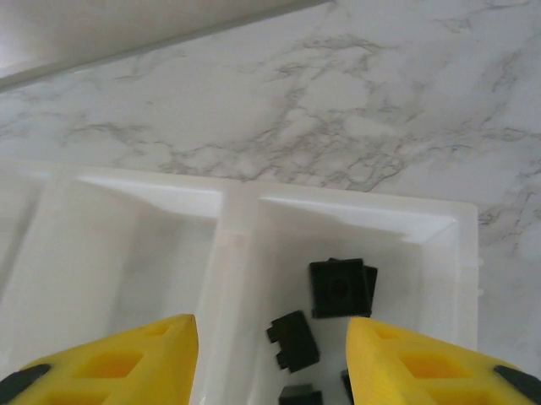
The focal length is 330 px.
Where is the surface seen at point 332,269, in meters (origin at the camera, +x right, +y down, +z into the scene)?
(0.036, 0.037, 0.191)

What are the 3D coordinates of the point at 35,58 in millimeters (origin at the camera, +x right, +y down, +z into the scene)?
(-249, -156, 350)

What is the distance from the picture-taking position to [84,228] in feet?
0.724

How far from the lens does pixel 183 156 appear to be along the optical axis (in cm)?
29.3

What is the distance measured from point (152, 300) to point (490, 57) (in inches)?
13.23

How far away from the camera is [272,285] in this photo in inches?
9.37

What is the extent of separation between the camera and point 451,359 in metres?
0.067

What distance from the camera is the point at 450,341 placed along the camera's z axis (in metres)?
0.160

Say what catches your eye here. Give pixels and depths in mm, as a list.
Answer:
- containers (237,202): 184 mm

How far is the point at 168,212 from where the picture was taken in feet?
0.817

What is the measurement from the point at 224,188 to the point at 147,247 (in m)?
0.118

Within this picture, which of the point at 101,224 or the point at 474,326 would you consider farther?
the point at 101,224

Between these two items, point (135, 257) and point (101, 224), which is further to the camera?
point (135, 257)

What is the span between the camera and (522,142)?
24.6 cm

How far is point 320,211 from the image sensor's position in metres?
0.180

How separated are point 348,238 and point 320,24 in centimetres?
21.6

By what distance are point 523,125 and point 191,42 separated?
304 millimetres

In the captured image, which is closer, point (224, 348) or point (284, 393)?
point (224, 348)
